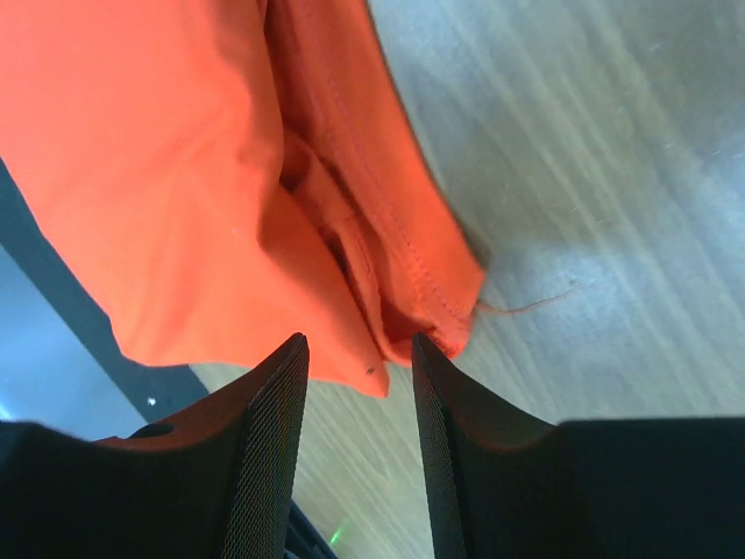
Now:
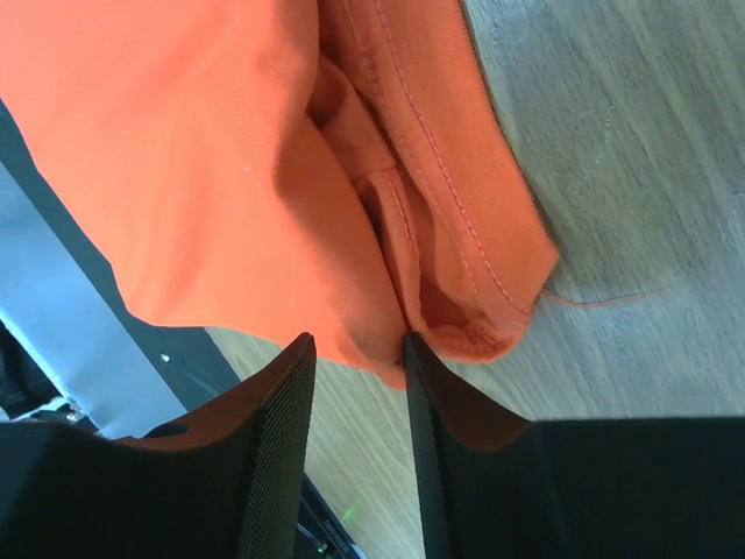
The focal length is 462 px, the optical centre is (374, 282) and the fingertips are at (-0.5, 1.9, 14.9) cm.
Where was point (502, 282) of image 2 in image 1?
[445, 299]
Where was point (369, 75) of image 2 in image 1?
[332, 145]
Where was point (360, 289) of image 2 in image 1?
[332, 316]
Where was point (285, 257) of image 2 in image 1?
[269, 292]
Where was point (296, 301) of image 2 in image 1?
[278, 330]
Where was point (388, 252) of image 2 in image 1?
[353, 284]
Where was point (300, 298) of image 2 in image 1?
[282, 328]
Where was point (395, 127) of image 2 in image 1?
[353, 184]
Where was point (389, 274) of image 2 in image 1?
[355, 302]
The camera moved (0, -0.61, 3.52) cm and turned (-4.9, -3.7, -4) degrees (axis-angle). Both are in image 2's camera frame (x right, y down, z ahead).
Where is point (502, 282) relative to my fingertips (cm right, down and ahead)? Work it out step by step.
Same point in image 1: (445, 299)
Lens distortion: small
With the camera's turn undone = (445, 299) rotated by (4.9, 3.7, 4) degrees = (476, 265)
Parallax in x = 476 - 502 = -26 px
Pixels from centre = 476 - 374 = 102 px
Depth = (focal length × move right - pixels from centre × move ahead) / parallax = (462 × 0 - 102 × 3.52) / (-26) = (0 - 359.04) / (-26) = -359.04 / (-26) = 13.8 cm
Right of the camera = (x - centre x) × depth / focal length = (502 - 374) × 13.8 / 462 = 3.8 cm
Down from the camera = (y - centre y) × depth / focal length = (282 - 282) × 13.8 / 462 = 0.0 cm
Offset = (right, down, depth) - fingertips = (3.8, 0.0, 13.8) - (-0.5, 1.9, 14.9) = (4.3, -1.9, -1.1) cm
Between the fingers? no
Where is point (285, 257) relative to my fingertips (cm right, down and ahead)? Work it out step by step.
Same point in image 1: (269, 292)
Lens distortion: small
With the camera's turn undone = (269, 292) rotated by (4.9, 3.7, 4) degrees = (301, 246)
Parallax in x = 301 - 285 = 16 px
Pixels from centre = 301 - 374 = -73 px
Depth = (focal length × move right - pixels from centre × move ahead) / parallax = (462 × 0 - (-73) × 3.52) / 16 = (0 - (-256.96)) / 16 = 256.96 / 16 = 16.1 cm
Right of the camera = (x - centre x) × depth / focal length = (285 - 374) × 16.1 / 462 = -3.1 cm
Down from the camera = (y - centre y) × depth / focal length = (257 - 282) × 16.1 / 462 = -0.9 cm
Offset = (right, down, depth) - fingertips = (-3.1, -0.9, 16.1) - (-0.5, 1.9, 14.9) = (-2.6, -2.8, 1.2) cm
Between the fingers? no
